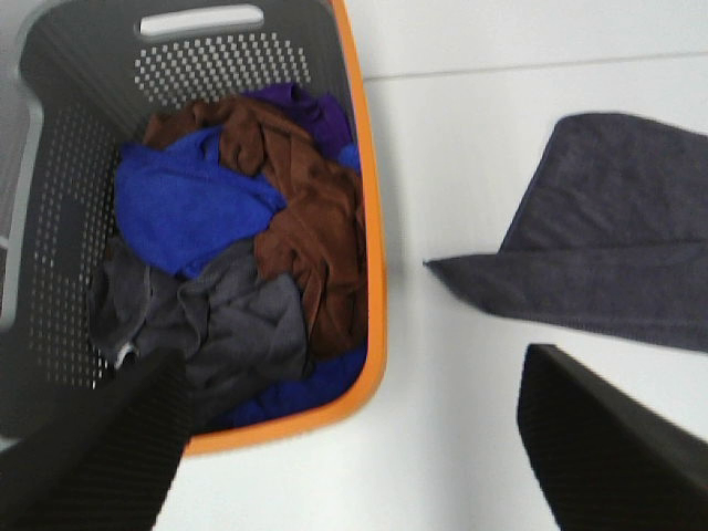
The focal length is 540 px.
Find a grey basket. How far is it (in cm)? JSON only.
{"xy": [94, 76], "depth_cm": 50.7}
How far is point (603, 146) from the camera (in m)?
0.558
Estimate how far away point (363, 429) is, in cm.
48.2
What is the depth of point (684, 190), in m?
0.533
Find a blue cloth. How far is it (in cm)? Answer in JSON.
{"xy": [185, 207], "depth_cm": 50.5}
